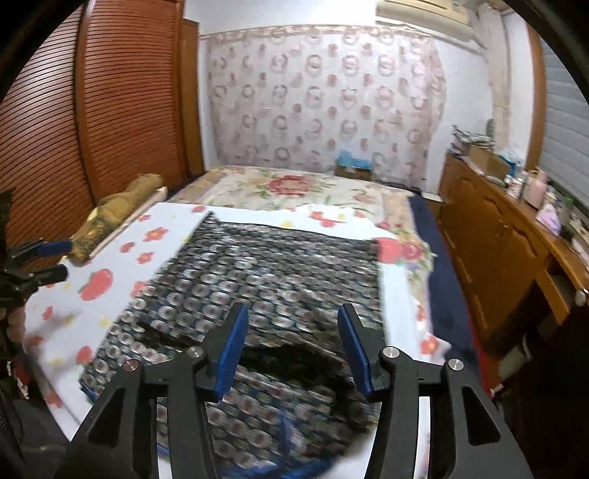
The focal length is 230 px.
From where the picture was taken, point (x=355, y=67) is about 1.41 meters away.
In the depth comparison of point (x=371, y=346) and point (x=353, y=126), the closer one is point (x=371, y=346).
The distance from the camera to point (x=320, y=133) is 1.86 meters.
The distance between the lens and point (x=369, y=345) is 0.08 meters.
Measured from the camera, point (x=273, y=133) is 1.95 meters away.
